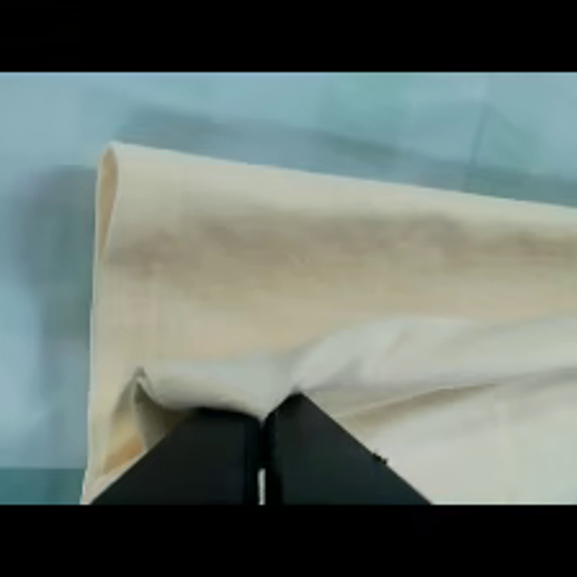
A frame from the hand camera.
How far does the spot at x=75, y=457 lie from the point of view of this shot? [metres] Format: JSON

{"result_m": 0.193}

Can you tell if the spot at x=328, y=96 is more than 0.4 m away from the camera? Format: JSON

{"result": false}

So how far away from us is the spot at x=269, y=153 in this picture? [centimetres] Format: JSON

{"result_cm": 21.1}

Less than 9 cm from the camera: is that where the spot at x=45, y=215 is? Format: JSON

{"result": false}

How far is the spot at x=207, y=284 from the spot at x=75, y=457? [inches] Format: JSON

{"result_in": 2.7}

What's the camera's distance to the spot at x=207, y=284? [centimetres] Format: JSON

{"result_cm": 20.2}

